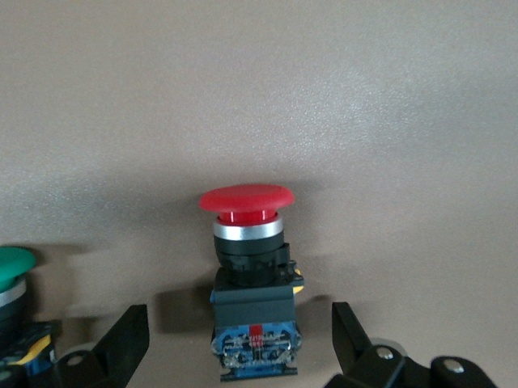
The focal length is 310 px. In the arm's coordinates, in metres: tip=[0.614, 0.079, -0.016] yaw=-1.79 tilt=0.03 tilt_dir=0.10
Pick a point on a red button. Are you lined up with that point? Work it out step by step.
Red button: pixel (247, 267)
Going straight down, the gripper lands at: (240, 309)
Gap right in the image ≈ 0.006 m
Gap up in the image ≈ 0.034 m
Image right, in the arm's axes = (cos(yaw), sin(yaw)) = (cos(-1.79), sin(-1.79)) = (-0.217, -0.976)
Image up, in the arm's axes = (-sin(yaw), cos(yaw)) = (0.976, -0.217)
Move = gap right * image right + gap up * image up = 0.006 * (-0.217, -0.976) + 0.034 * (0.976, -0.217) = (0.032, -0.013) m
New position = tip + move = (0.614, 0.079) + (0.032, -0.013) = (0.646, 0.066) m
Length of the move = sqrt(0.032^2 + (-0.013)^2) = 0.035 m
Lined up (within 0.02 m)? 0.035 >= 0.02, so no
